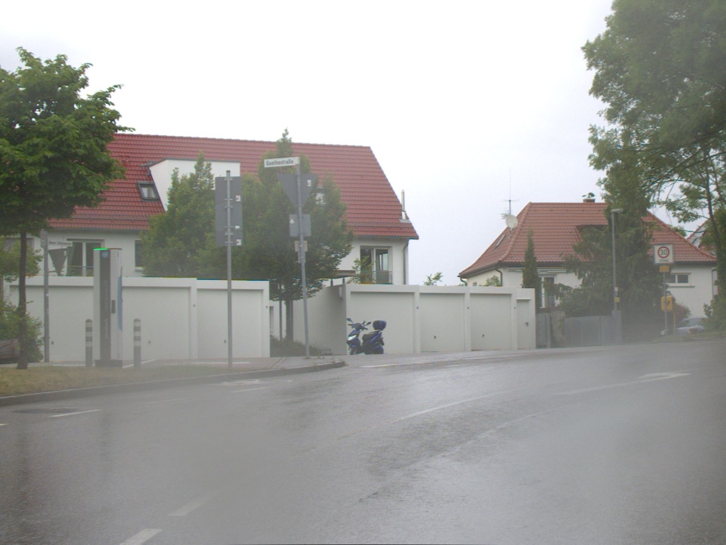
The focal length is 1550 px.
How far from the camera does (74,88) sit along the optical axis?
22.4 m

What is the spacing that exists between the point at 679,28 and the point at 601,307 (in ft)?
99.3

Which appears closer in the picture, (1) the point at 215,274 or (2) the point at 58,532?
(2) the point at 58,532

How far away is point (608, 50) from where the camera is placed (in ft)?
155

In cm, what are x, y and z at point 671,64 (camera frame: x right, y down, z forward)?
(866, -579, 4365)

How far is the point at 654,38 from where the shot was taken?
4491 cm

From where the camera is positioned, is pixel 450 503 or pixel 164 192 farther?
pixel 164 192

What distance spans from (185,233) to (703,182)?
65.3ft

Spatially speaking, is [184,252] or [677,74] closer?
[677,74]

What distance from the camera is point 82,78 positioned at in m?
22.1

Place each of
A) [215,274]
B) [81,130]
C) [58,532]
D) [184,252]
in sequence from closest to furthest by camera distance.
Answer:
[58,532] → [81,130] → [215,274] → [184,252]

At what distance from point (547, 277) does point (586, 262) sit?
6.55ft

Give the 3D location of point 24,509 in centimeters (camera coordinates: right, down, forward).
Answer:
(-209, 145, 956)

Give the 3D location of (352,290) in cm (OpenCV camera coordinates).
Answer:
(-37, 67, 5734)

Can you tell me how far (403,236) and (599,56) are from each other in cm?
2475

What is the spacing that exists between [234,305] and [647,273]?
2880 centimetres

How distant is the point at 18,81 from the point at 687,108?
2474 centimetres

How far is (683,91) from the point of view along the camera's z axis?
52.1 m

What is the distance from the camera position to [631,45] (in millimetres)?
47586

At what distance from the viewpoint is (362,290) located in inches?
2237

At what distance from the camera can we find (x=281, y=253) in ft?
171

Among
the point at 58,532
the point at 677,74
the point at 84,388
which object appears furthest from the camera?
the point at 677,74

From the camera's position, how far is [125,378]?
2105cm
